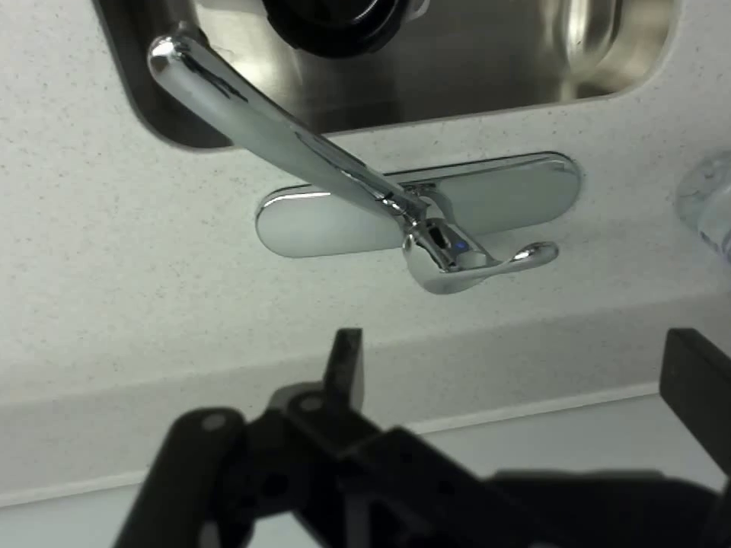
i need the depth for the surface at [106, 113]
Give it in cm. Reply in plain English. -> The camera is 38.6 cm from the surface at [106, 113].
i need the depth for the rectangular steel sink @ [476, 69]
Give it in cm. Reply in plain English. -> The camera is 53.3 cm from the rectangular steel sink @ [476, 69].
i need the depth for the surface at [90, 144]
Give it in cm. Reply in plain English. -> The camera is 39.7 cm from the surface at [90, 144].
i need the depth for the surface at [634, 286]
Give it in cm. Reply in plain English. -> The camera is 51.6 cm from the surface at [634, 286].
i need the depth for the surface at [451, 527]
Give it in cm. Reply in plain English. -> The camera is 7.5 cm from the surface at [451, 527].
